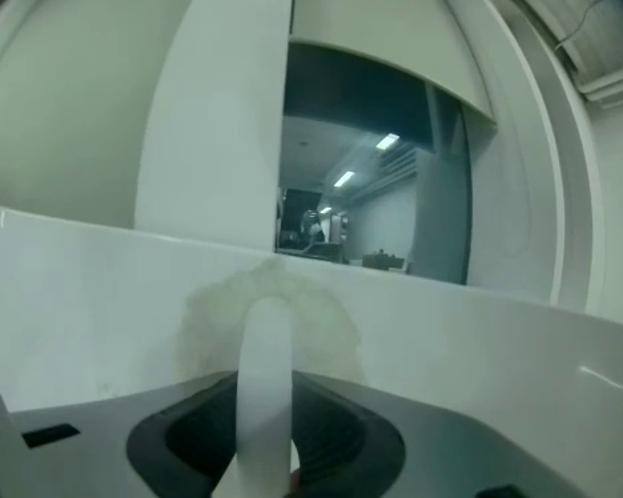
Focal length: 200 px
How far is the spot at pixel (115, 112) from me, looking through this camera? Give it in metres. approximately 0.317 metres
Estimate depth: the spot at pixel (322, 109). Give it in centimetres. approximately 76.8 centimetres
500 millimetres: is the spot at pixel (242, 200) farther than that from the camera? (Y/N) N
